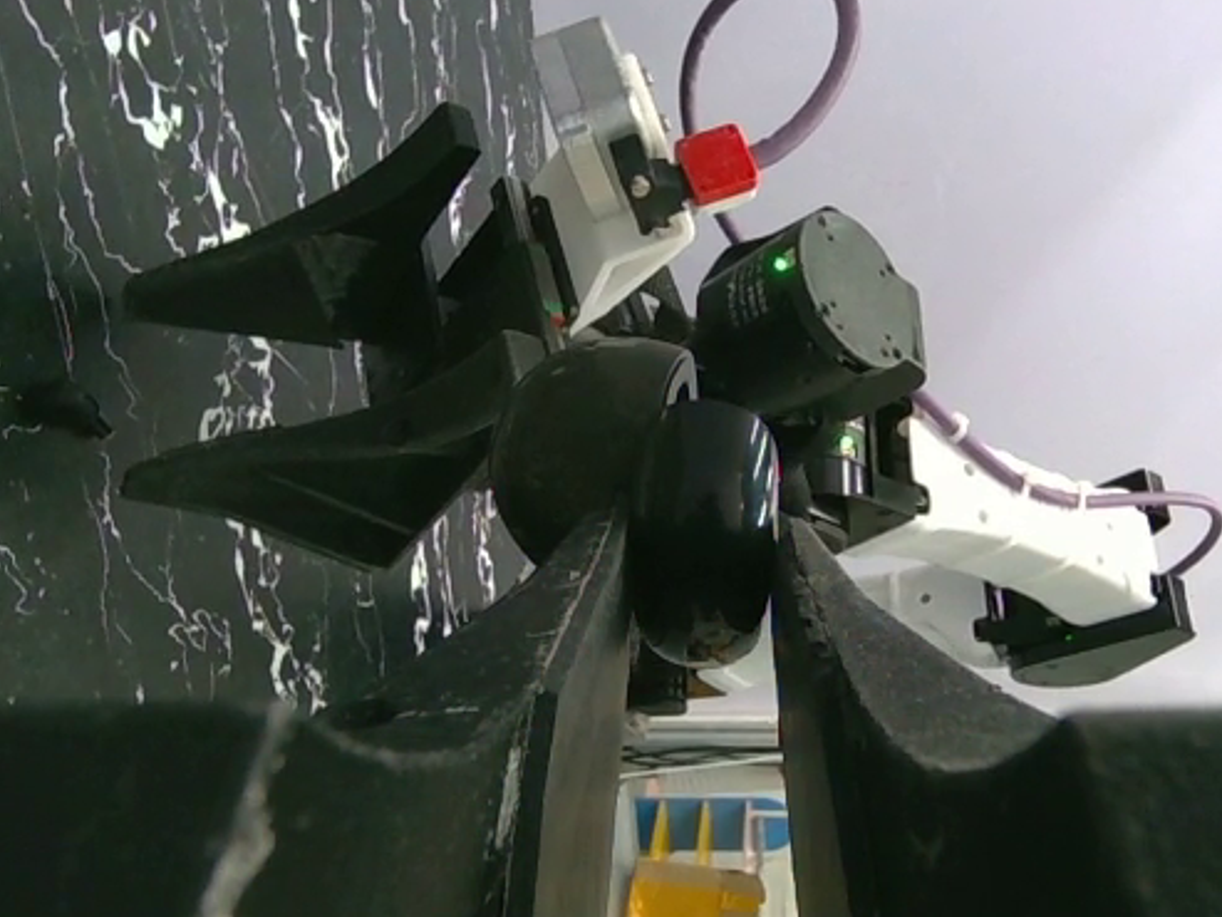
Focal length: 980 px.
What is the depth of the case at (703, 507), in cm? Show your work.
True size ≈ 3.9 cm
Endpoints: (703, 400), (703, 667)
Size in the image = 667 - 400 = 267 px
Distance = focal length * true size / size in the image = 980 * 3.9 / 267 = 14.3 cm
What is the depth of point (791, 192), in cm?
86.9
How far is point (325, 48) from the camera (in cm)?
44.9
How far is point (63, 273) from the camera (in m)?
0.284
